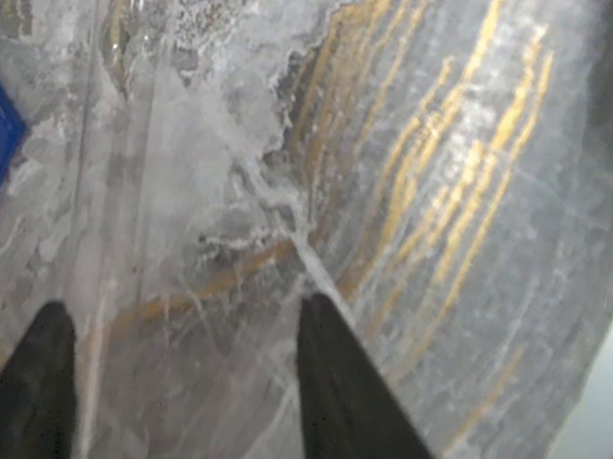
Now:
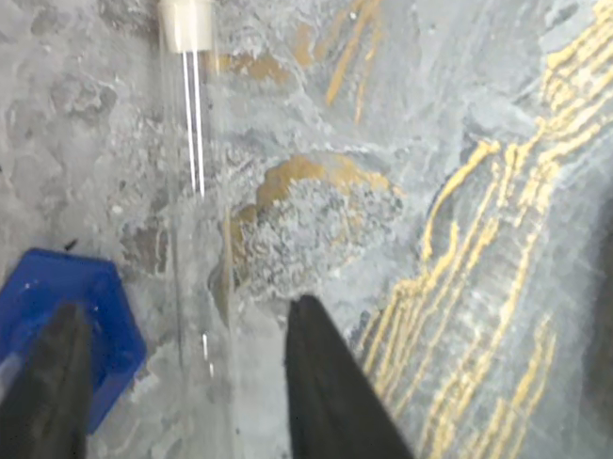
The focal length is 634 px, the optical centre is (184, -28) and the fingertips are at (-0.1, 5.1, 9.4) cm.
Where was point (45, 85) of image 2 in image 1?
out of view
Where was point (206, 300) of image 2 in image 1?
[92, 63]
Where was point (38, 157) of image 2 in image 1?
out of view
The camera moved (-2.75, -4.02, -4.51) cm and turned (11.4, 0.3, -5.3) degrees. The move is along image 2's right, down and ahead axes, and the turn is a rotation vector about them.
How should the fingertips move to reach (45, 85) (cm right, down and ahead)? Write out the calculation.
Match in image 1: out of view, so can't triangulate
Depth ~ 17.4 cm
Right of the camera ~ -3.8 cm
Down from the camera ~ 2.9 cm
Offset = (right, down, depth) - fingertips = (-3.8, 2.9, 17.4) - (-0.1, 5.1, 9.4) = (-3.7, -2.2, 8.0) cm
Between the fingers? no
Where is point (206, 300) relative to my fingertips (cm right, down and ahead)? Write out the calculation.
Match in image 1: (92, 63)
Lens distortion: small
With the camera's turn undone = (92, 63) rotated by (-11.4, -0.3, 5.3) degrees = (70, 188)
Disparity in x = 70 - 206 = -136 px
Pixels from centre = 70 - 184 = -114 px
Depth = (focal length * move right - pixels from centre * move ahead) / disparity = (634 * (-2.75) - (-114) * (-4.51)) / (-136) = (-1743.5 - 514.14) / (-136) = -2257.64 / (-136) = 16.6 cm
Right of the camera ~ 0.6 cm
Down from the camera ~ 8.0 cm
Offset = (right, down, depth) - fingertips = (0.6, 8.0, 16.6) - (-0.1, 5.1, 9.4) = (0.7, 2.9, 7.2) cm
Between the fingers? no
